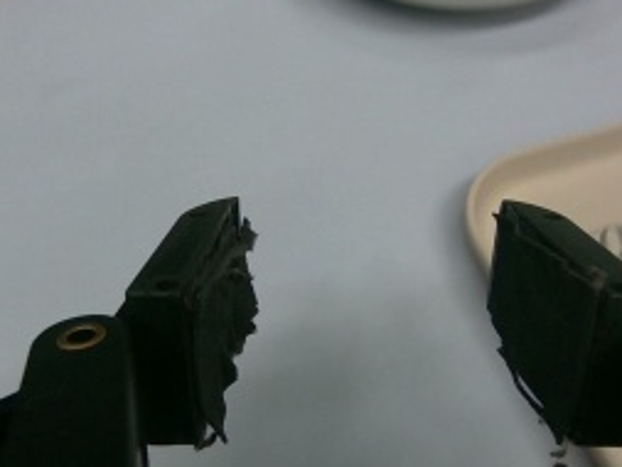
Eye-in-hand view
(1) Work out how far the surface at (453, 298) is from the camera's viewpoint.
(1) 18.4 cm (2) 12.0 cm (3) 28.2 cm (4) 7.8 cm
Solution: 1
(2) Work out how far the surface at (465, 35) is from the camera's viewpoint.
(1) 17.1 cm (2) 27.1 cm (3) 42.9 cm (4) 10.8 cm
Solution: 2
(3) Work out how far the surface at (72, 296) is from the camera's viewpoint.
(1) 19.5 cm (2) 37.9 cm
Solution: 1
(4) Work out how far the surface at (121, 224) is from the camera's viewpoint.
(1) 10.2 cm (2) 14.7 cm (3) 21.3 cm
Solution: 3
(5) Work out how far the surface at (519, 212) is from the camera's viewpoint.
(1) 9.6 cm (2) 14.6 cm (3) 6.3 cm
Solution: 1
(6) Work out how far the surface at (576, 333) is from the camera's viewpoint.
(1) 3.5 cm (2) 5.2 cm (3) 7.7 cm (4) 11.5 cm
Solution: 3
